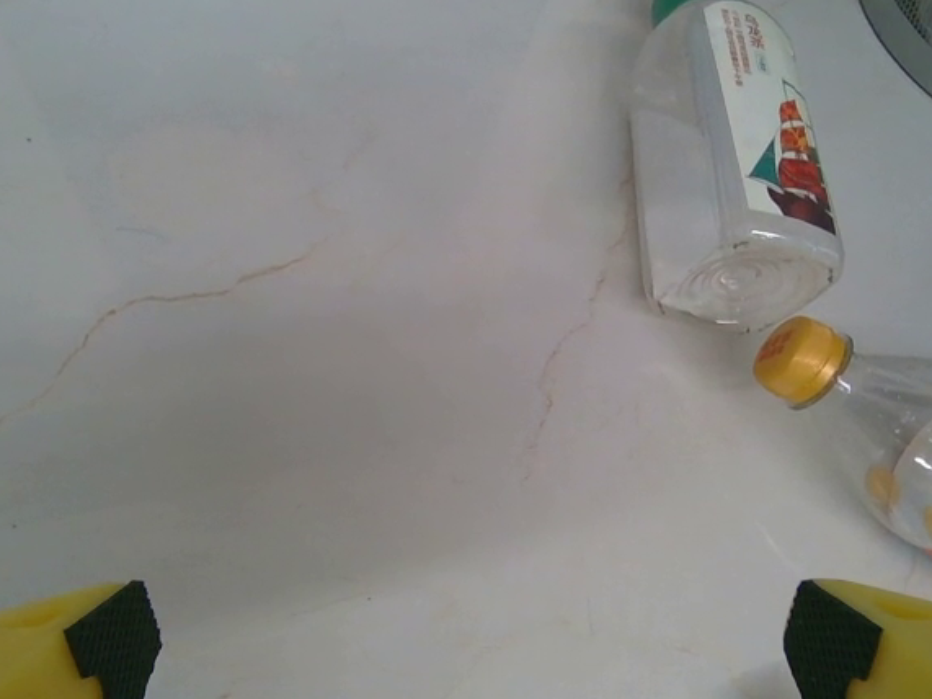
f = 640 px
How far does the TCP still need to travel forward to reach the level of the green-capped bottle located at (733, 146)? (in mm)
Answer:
Around 170 mm
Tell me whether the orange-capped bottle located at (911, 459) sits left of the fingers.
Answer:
No
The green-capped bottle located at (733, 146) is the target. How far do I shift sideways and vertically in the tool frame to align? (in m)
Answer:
0.095 m to the right / 0.047 m up
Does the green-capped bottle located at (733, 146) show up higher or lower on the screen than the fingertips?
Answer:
Higher
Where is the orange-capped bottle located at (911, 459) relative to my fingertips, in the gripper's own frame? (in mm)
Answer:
169 mm to the right / 61 mm down / 134 mm forward
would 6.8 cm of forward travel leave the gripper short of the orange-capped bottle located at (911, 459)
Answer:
Yes
